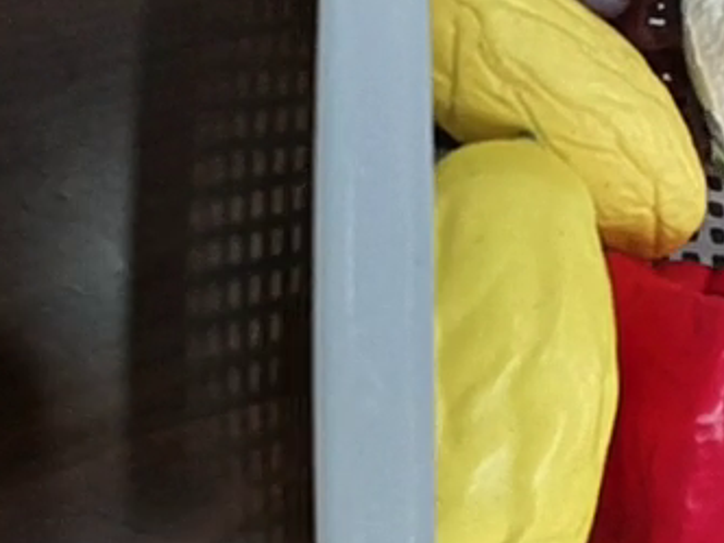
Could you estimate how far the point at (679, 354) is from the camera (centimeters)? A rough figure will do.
About 15 centimeters.
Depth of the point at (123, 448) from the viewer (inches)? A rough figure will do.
I'd say 6 inches.
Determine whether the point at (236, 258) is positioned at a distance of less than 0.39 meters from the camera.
Yes
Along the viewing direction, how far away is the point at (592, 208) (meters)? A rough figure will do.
I'd estimate 0.15 meters.
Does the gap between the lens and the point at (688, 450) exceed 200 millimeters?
No
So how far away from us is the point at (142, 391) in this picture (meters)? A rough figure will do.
Close to 0.17 meters.
